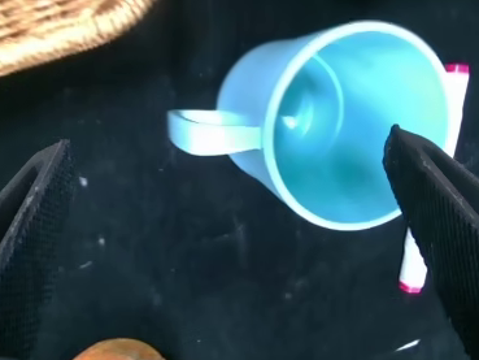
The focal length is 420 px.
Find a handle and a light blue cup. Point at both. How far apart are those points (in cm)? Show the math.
Handle: at (208, 131), depth ≈ 15.0 cm
Light blue cup: at (321, 90), depth ≈ 22.2 cm
Gap in the image plane ≈ 6.8 cm
Depth gap = 22.2 − 15.0 = 7.2 cm
Straight-line distance = √(gap in the image plane² + depth gap²) = √(6.8² + 7.2²) = 9.9 cm
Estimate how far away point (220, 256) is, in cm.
25.4
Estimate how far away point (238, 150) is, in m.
0.150
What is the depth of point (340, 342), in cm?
28.7
